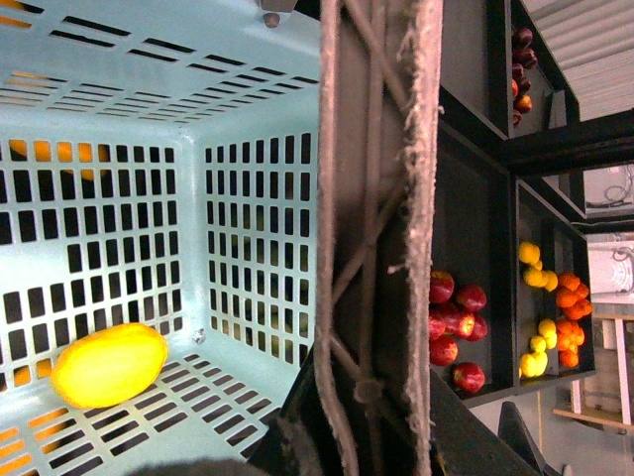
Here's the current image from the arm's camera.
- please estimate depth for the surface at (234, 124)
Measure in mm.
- Roughly 308 mm.
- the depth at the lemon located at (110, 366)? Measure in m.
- Looks like 0.287 m.
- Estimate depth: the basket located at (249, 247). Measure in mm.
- That's 327 mm.
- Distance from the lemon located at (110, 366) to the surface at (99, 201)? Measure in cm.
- Estimated: 12.5 cm.
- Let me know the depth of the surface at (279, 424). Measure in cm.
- 7.3 cm, roughly.
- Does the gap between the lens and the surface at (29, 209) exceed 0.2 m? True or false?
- true
